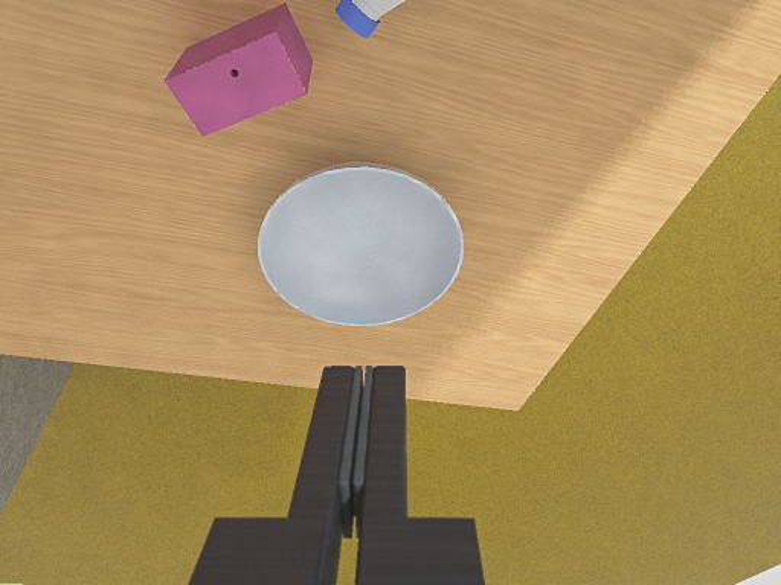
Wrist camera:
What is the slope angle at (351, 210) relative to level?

0 deg

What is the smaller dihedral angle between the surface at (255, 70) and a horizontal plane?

0 deg

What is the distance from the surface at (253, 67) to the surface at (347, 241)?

8.6 in

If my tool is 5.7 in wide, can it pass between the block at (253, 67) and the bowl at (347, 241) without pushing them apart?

no

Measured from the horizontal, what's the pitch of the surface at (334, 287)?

42 deg

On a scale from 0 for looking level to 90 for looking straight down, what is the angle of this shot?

46 deg

